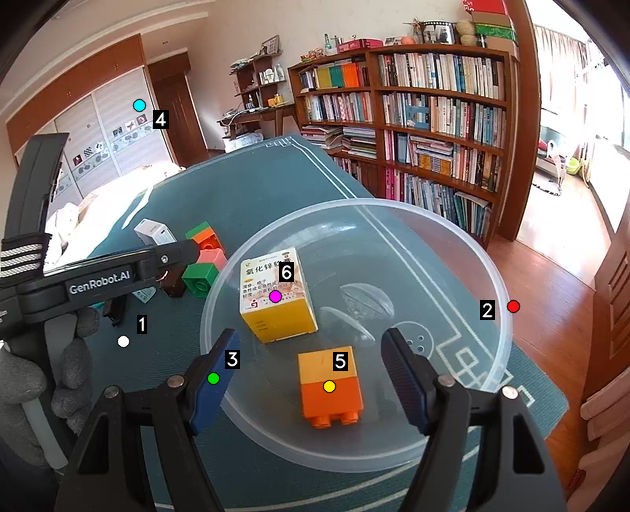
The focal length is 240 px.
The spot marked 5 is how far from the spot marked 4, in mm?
3778 millimeters.
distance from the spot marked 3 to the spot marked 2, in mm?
1248 millimeters.
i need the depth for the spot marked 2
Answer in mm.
828 millimeters.
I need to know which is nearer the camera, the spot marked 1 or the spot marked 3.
The spot marked 3.
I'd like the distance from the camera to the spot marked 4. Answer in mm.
2063 millimeters.
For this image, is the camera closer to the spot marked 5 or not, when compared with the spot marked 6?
Yes.
